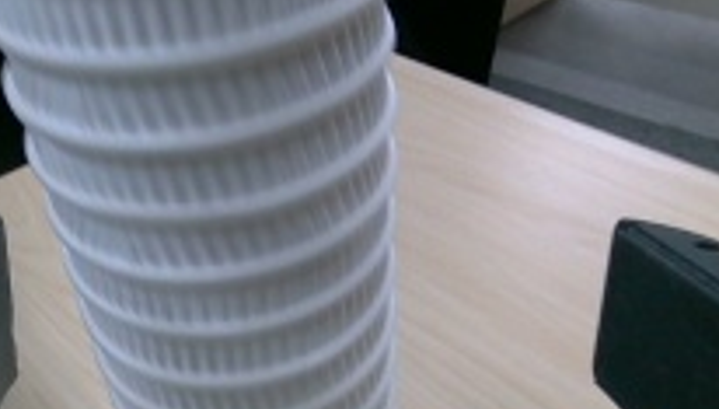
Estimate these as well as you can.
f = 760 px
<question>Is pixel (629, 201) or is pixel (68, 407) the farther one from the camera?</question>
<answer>Pixel (629, 201).</answer>
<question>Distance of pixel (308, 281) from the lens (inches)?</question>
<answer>Around 6.0 inches.</answer>
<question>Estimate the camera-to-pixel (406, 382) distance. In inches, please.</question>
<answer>Around 15.2 inches.</answer>
